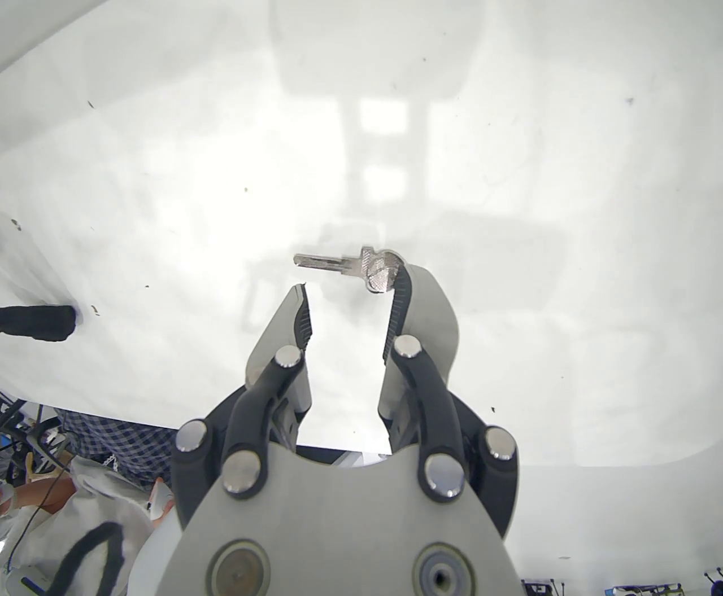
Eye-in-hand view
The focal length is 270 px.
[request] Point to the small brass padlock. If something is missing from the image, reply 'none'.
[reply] none
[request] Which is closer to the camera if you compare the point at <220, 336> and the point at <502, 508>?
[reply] the point at <502, 508>
